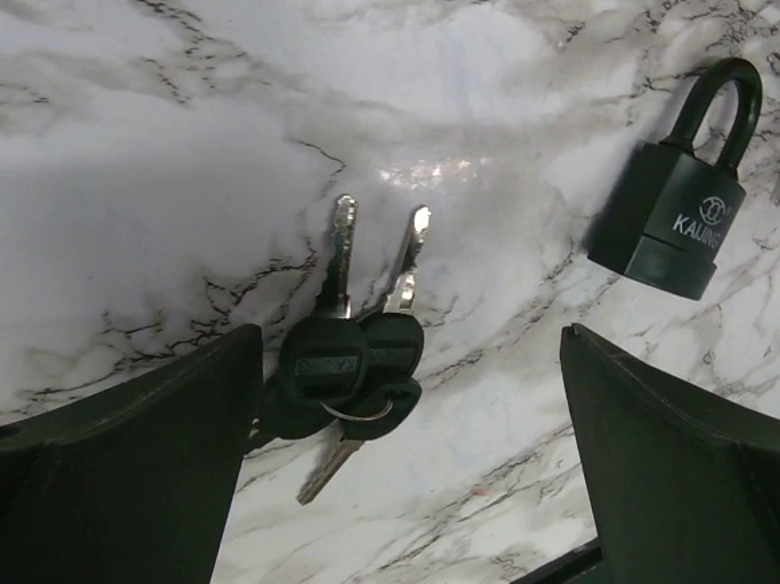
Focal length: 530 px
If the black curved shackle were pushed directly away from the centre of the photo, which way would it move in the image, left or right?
right
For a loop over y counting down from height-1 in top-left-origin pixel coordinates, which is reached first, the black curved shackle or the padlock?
the padlock
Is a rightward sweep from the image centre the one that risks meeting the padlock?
yes
